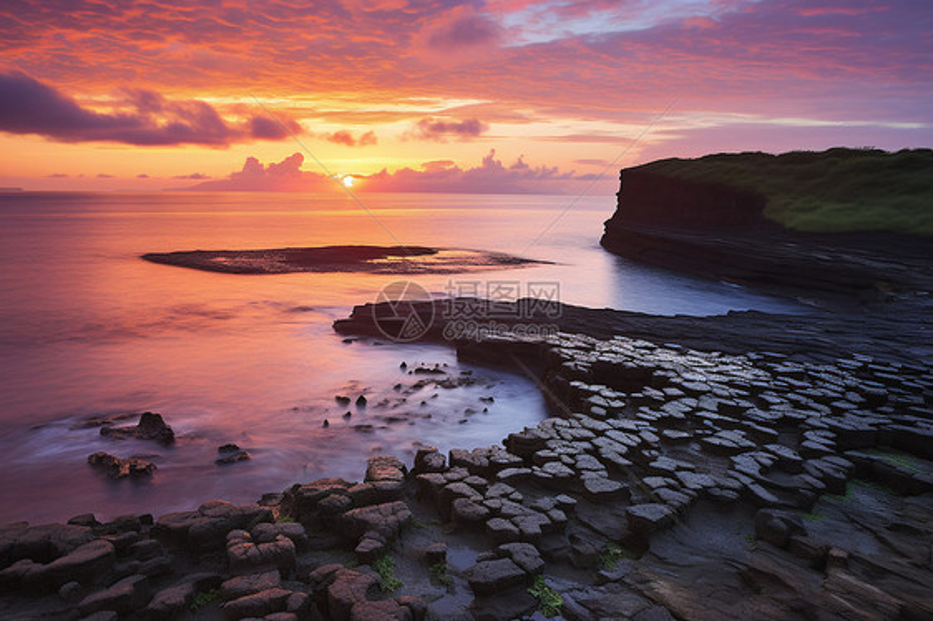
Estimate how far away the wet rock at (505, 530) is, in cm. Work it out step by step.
Endpoints: (486, 530), (519, 530)
Physical span ≈ 37.7 cm
Apparent span = 519 - 486 = 33 px
Focal length ≈ 540 px
Distance = focal length * physical span / apparent span = 540 * 37.7 / 33 = 616.9 cm
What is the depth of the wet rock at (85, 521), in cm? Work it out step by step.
Endpoints: (68, 520), (100, 522)
Physical span ≈ 41.5 cm
Apparent span = sqrt((100 - 68)^2 + (522 - 520)^2) = 32 px
Distance = focal length * physical span / apparent span = 540 * 41.5 / 32 = 700.3 cm
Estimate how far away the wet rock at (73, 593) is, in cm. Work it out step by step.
Endpoints: (58, 592), (84, 592)
Physical span ≈ 24.6 cm
Apparent span = 84 - 58 = 26 px
Distance = focal length * physical span / apparent span = 540 * 24.6 / 26 = 510.9 cm
